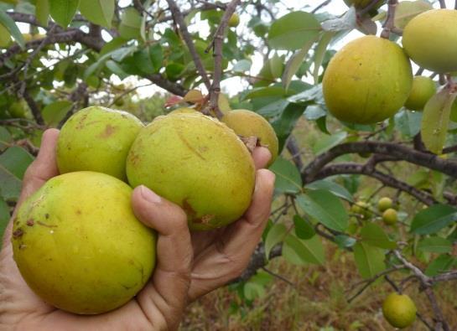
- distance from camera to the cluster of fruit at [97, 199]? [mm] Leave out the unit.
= 393
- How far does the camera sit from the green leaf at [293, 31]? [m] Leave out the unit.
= 0.557
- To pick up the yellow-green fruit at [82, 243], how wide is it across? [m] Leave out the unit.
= 0.076
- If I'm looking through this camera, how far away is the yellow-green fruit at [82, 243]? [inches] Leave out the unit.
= 15.1
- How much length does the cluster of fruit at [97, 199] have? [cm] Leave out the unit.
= 16.3
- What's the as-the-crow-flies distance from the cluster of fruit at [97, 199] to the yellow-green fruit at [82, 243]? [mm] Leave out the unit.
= 26
